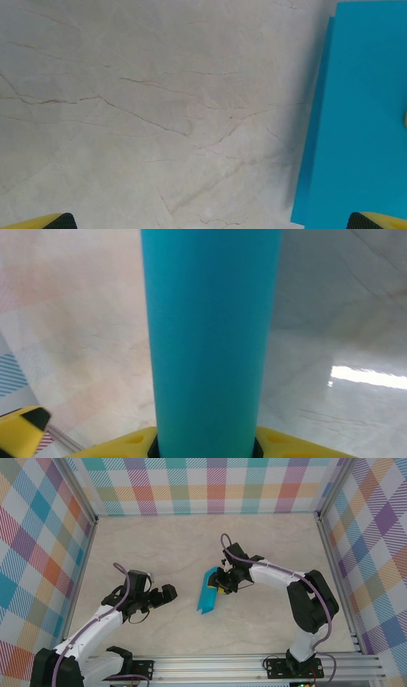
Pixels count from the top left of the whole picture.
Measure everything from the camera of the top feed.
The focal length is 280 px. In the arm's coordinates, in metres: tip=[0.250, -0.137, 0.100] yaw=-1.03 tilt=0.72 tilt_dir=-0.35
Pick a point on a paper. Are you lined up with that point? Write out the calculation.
Paper: at (370, 122)
Spot straight below the gripper: (128, 179)
Offset right in the image ≈ 0.161 m
Offset up in the image ≈ 0.031 m
Image right, in the arm's axes = (cos(yaw), sin(yaw)) = (cos(-1.03), sin(-1.03)) = (0.515, -0.857)
Image up, in the arm's axes = (-sin(yaw), cos(yaw)) = (0.857, 0.515)
Move = offset right × image right + offset up × image up = 0.161 × (0.515, -0.857) + 0.031 × (0.857, 0.515) = (0.109, -0.122) m
Target = tip + move = (0.250, -0.137) + (0.109, -0.122) = (0.359, -0.259) m
Length of the move = √(0.109² + (-0.122)²) = 0.164 m
Lined up (within 0.02 m)? 0.164 ≥ 0.02, so no
